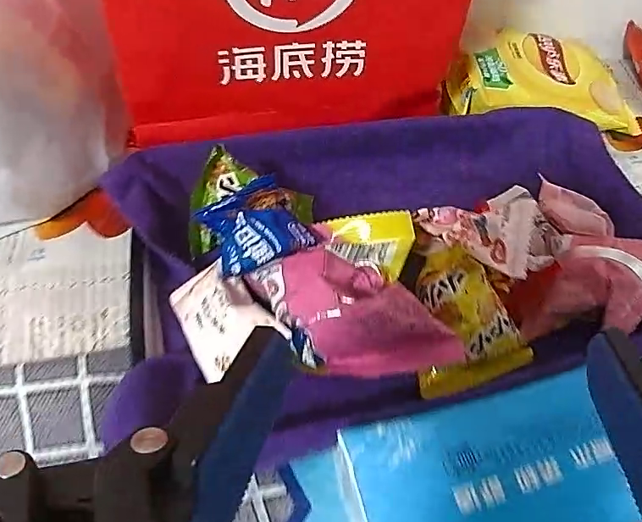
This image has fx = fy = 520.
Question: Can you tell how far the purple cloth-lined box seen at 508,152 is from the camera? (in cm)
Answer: 37.3 cm

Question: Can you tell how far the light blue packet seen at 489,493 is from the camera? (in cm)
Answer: 19.7 cm

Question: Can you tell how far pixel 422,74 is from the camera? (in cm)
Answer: 33.6 cm

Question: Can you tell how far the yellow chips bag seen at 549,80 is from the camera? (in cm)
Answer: 39.5 cm

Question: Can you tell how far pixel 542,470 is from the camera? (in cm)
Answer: 20.1 cm

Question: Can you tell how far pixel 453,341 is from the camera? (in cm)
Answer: 25.0 cm

